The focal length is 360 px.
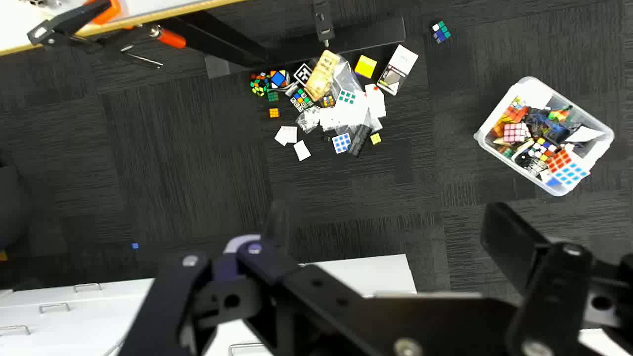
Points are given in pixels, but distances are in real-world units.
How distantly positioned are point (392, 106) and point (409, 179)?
0.274 m

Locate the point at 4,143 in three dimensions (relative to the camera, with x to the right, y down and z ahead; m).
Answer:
(-1.288, -0.146, 1.489)

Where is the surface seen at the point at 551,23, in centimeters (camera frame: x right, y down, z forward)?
(74.5, -50.0, 116.4)

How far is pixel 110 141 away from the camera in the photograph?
1.430m

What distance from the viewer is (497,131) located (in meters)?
1.194

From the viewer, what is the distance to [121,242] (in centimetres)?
150.9

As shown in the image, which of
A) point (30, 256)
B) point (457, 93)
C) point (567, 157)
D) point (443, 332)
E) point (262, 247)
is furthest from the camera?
point (30, 256)

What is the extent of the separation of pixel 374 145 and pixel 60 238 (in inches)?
54.01

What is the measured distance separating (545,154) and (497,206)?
1171 millimetres

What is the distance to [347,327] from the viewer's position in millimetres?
76

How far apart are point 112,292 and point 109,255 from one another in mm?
218

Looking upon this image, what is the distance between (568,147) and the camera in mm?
1122

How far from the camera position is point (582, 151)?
44.96 inches

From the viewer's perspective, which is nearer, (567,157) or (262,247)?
(262,247)

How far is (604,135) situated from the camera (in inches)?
43.30

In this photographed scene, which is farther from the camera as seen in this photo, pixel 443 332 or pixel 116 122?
pixel 116 122

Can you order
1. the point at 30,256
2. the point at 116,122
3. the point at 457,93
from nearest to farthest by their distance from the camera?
the point at 457,93, the point at 116,122, the point at 30,256

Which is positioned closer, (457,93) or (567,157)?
(567,157)

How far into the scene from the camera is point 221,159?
139.1 centimetres

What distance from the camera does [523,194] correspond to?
128.2 centimetres

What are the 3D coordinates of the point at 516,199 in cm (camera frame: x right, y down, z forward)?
(70.2, 7.0, 128.8)

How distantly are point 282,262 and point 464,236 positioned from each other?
135.4 cm

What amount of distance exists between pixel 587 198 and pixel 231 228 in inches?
50.84
